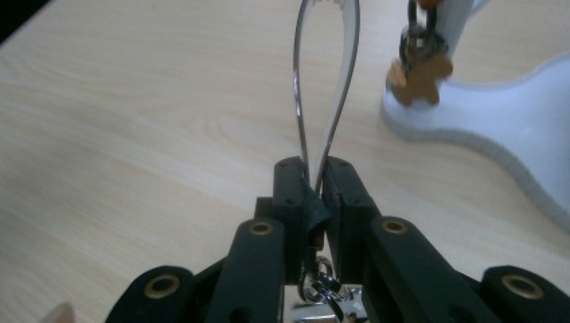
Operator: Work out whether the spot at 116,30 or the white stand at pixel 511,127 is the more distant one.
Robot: the spot at 116,30
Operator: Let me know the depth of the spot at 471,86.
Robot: 22.4 centimeters
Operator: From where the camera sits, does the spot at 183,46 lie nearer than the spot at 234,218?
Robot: no
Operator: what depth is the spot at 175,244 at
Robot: 22.1 centimeters
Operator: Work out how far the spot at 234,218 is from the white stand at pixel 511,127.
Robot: 20.9 centimeters
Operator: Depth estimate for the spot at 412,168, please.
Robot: 21.7 centimeters
